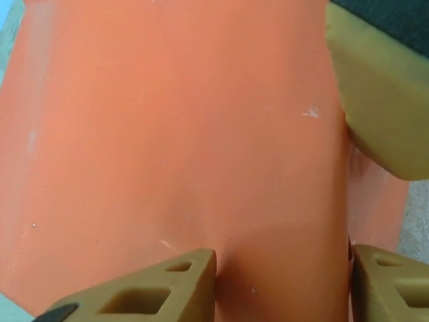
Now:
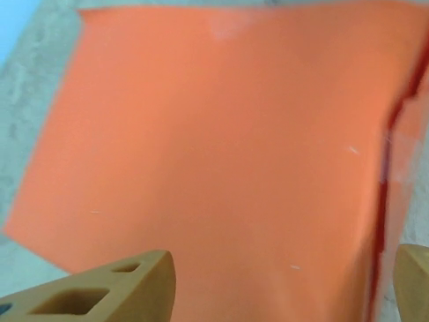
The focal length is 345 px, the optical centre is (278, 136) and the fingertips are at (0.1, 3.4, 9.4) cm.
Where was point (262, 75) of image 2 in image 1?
[207, 34]
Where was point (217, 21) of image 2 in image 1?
out of view
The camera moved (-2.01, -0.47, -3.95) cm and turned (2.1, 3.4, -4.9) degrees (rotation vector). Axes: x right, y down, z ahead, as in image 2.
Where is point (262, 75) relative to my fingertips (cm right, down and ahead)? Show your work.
Match in image 1: (207, 34)
Lens distortion: small
Without the rotation = (207, 34) rotated by (-2.1, -3.4, 4.9) degrees = (195, 40)
Parallax in x = 195 - 262 = -67 px
Pixels from centre = 195 - 278 = -83 px
Depth = (focal length * move right - pixels from centre * move ahead) / parallax = (345 * (-2.01) - (-83) * (-3.95)) / (-67) = (-693.45 - 327.85) / (-67) = -1021.3 / (-67) = 15.2 cm
Right of the camera = (x - centre x) * depth / focal length = (262 - 278) * 15.2 / 345 = -0.7 cm
Down from the camera = (y - centre y) * depth / focal length = (75 - 136) * 15.2 / 345 = -2.7 cm
From the fingertips = (right, down, depth) - fingertips = (-0.7, -2.7, 15.2) - (0.1, 3.4, 9.4) = (-0.8, -6.1, 5.8) cm
Would the fingertips close on that exact spot? no
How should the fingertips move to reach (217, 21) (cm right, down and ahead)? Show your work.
Match in image 1: out of view, so can't triangulate
Estimated depth ≈ 17.0 cm
Right of the camera = (x - centre x) * depth / focal length = (217 - 278) * 17.0 / 345 = -3.0 cm
Down from the camera = (y - centre y) * depth / focal length = (21 - 136) * 17.0 / 345 = -5.7 cm
From the fingertips = (right, down, depth) - fingertips = (-3.0, -5.7, 17.0) - (0.1, 3.4, 9.4) = (-3.1, -9.1, 7.6) cm
Would the fingertips close on that exact spot? no
